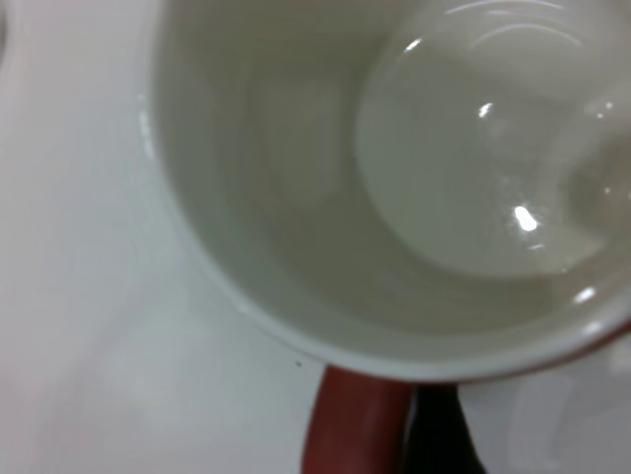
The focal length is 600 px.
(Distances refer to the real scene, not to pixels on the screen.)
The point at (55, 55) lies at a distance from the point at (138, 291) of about eight centimetres.
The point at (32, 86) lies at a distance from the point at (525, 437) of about nineteen centimetres.
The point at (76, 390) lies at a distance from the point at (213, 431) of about five centimetres.
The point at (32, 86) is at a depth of twenty-one centimetres.
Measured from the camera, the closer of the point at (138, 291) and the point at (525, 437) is the point at (525, 437).
